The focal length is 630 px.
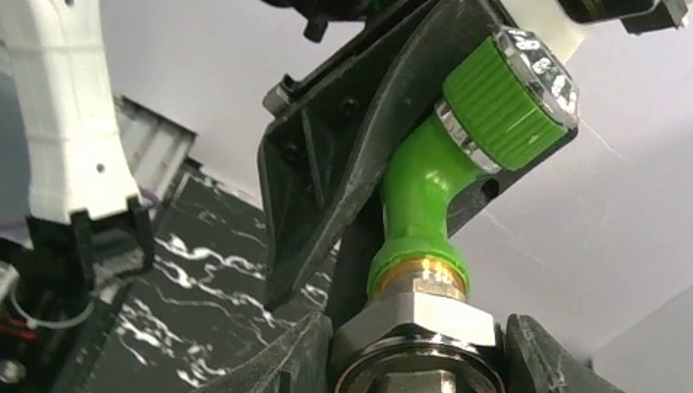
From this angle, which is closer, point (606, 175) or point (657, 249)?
point (606, 175)

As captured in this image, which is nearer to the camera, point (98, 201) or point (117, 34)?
point (98, 201)

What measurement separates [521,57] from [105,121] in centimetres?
40.6

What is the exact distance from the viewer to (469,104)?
0.19 m

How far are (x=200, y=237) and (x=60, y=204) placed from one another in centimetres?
26.8

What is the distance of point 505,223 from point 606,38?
0.30 meters

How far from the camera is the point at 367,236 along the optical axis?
224 mm

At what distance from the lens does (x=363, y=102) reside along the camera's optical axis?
0.763 ft

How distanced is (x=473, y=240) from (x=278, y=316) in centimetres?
32.5

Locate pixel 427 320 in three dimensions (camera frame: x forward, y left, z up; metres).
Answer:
(0.129, -0.017, -0.026)

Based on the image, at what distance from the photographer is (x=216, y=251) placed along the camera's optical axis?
766mm

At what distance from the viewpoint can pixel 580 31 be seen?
23.0 cm

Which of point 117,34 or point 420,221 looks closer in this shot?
point 420,221

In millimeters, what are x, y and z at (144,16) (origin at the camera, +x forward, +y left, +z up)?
(777, 222, 200)

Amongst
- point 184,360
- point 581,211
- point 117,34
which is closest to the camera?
point 184,360

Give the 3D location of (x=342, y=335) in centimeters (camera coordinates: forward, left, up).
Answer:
(13.9, 0.0, -3.1)

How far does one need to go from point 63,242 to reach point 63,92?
0.365ft

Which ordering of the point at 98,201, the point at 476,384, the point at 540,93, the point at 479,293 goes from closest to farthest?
1. the point at 476,384
2. the point at 540,93
3. the point at 98,201
4. the point at 479,293

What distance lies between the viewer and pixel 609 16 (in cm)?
21.4

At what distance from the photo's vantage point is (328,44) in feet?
2.50

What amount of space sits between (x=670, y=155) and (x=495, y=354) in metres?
0.77

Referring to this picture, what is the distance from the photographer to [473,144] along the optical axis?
189mm

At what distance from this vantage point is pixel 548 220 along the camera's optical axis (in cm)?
87.5
